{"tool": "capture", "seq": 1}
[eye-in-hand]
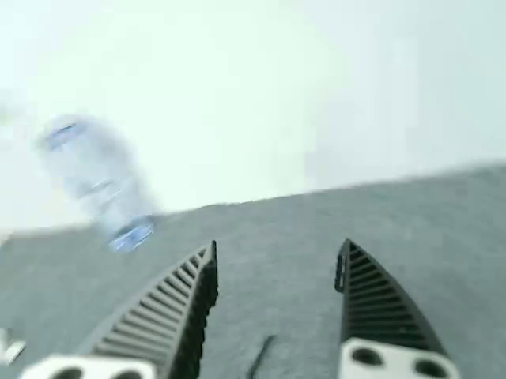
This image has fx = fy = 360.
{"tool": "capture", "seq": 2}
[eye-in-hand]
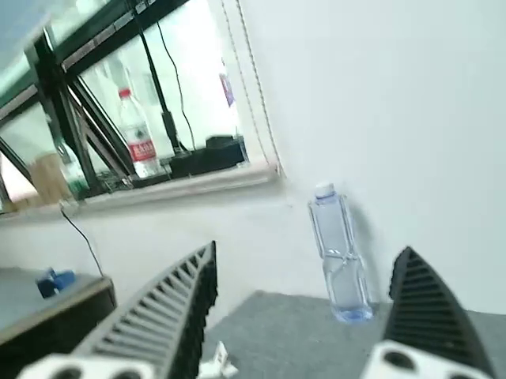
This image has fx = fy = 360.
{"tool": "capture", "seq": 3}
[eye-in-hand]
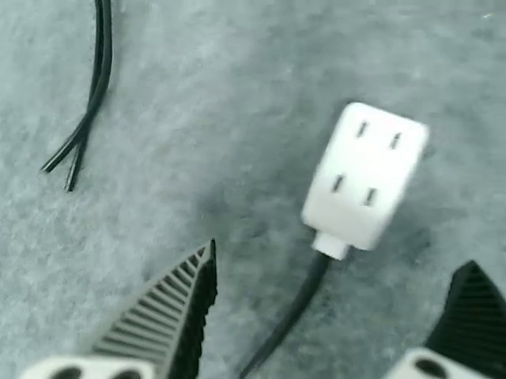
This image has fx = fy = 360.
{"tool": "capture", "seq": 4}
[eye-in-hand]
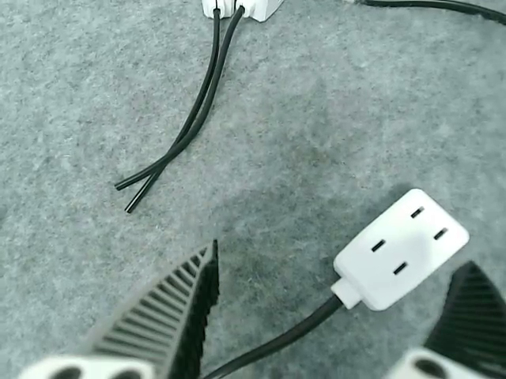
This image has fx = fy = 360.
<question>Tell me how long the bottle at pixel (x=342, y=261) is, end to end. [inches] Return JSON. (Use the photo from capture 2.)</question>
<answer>{"result_in": 8.5}</answer>
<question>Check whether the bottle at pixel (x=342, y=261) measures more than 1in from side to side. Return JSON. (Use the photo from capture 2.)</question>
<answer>{"result": true}</answer>
